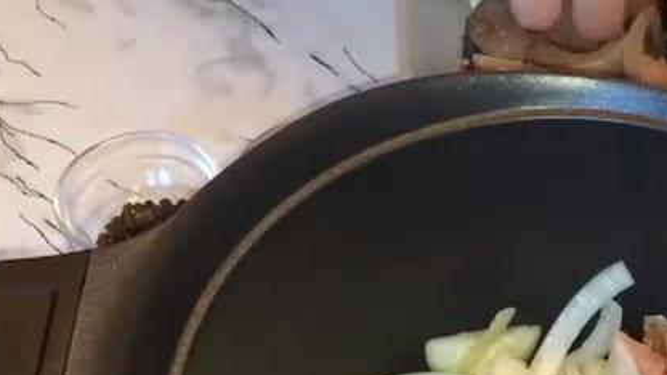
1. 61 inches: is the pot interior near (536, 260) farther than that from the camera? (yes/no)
no
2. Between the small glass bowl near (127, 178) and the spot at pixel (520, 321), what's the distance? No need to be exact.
8 inches
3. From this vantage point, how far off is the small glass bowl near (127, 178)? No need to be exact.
34 inches
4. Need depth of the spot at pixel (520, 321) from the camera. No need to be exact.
30 inches
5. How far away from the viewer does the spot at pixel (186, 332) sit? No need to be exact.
25 inches
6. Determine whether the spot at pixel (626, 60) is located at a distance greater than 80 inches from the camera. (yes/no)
no
